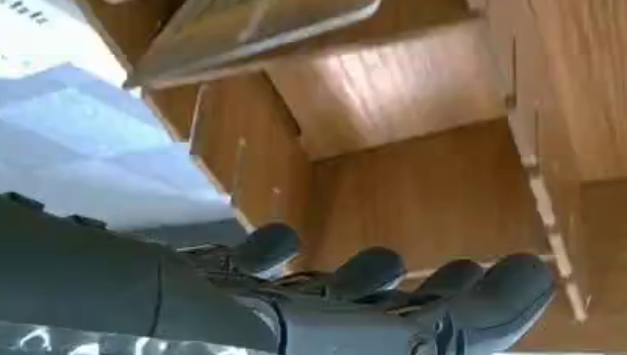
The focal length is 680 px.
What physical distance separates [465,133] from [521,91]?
70 millimetres

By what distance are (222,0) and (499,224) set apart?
0.121m

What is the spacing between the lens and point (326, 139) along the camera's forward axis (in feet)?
0.869

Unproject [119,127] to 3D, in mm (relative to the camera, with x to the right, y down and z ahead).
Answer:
(-696, -187, 2514)

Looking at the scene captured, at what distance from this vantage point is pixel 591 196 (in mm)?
239

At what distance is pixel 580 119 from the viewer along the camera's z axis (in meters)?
0.221

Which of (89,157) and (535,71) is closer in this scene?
(535,71)

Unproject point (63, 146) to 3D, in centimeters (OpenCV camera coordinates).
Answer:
(-97.2, -13.0, 273.9)

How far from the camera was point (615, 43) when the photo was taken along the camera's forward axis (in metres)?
0.195

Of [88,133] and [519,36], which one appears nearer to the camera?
[519,36]

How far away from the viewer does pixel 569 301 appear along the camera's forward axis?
0.761 feet

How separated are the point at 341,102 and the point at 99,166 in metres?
2.822

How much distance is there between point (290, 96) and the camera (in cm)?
25.2

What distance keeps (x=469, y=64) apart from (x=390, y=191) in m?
0.057

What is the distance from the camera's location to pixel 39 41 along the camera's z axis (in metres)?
0.286

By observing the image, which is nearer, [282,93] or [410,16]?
[410,16]

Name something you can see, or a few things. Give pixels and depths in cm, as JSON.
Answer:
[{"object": "card", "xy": [271, 3], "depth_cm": 13.3}]

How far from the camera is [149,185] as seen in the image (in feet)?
10.221
